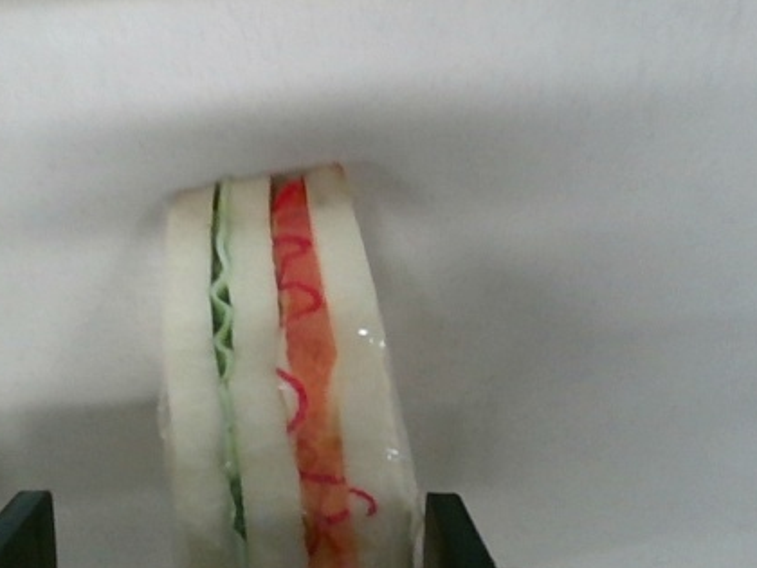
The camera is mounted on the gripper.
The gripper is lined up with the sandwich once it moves 9 mm right and 23 mm up.
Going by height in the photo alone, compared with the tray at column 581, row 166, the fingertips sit lower.
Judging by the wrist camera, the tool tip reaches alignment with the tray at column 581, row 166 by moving up.
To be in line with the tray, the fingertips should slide 92 mm right.
